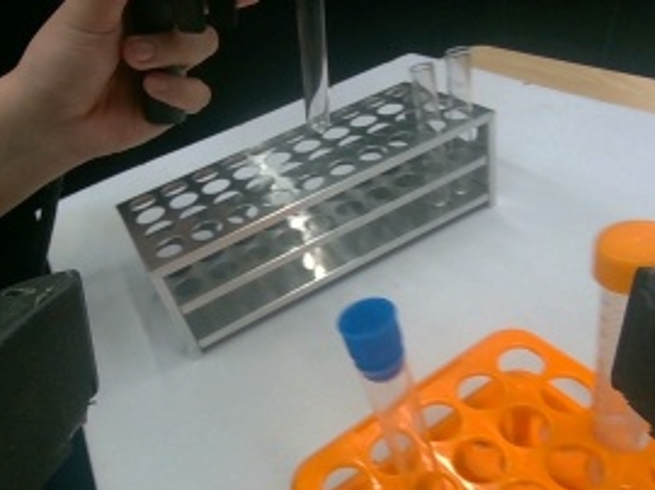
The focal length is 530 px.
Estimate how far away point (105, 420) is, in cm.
31.4
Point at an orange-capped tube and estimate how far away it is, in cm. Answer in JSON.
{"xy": [639, 243], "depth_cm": 13.7}
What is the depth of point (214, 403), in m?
0.30
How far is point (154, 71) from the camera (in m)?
0.31
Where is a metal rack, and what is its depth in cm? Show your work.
Location: (285, 214)
Edges: (154, 279), (491, 119)
Apparent size = sqrt((491 - 154)^2 + (279 - 119)^2) = 373 px
Actual size: about 23.9 cm
Distance = focal length * actual size / apparent size = 530 * 23.9 / 373 = 34.0 cm
